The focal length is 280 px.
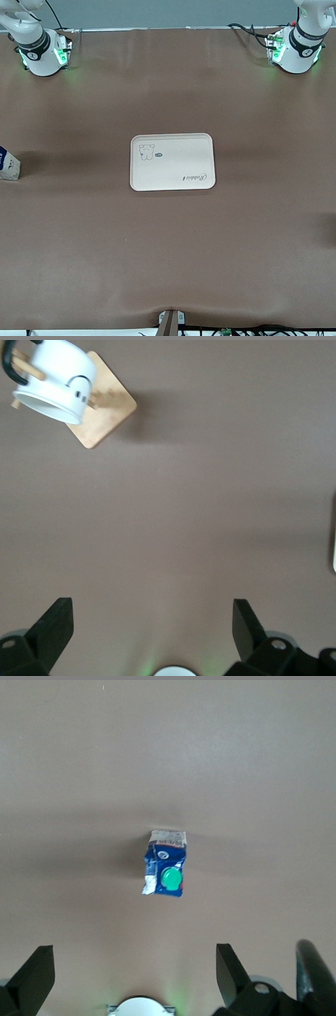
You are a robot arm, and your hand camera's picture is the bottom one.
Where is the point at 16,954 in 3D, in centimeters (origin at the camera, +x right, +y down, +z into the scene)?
(-39.8, 28.0, 69.8)

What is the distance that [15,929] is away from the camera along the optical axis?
679 millimetres

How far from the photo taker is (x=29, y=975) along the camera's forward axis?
11.6 centimetres

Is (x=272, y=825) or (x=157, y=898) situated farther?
(x=157, y=898)

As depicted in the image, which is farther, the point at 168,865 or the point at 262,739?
the point at 262,739

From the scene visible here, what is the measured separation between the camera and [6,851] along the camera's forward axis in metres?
0.627

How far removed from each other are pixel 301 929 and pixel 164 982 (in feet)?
1.225

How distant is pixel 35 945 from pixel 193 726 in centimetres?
65.2

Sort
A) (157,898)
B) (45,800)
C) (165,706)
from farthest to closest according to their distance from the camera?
(157,898), (45,800), (165,706)

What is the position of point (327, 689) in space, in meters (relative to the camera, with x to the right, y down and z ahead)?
(0.312, -0.312, 0.555)

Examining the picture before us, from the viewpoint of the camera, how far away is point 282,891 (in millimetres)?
663

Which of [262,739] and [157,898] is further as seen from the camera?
[157,898]

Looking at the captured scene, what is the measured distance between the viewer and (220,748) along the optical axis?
1.898 ft

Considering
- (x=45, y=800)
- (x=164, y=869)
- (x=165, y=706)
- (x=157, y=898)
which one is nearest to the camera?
(x=164, y=869)

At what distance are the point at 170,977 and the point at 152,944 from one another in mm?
108

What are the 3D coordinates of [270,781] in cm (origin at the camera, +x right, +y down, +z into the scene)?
(21.9, -14.2, 59.8)

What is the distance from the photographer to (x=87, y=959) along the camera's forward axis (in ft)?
2.309

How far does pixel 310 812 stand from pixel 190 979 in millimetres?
503

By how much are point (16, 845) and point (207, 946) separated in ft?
1.722

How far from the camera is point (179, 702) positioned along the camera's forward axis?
0.555 m

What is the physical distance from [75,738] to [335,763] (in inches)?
21.61

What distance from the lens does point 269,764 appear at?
23.18 inches

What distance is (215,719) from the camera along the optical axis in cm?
56.5
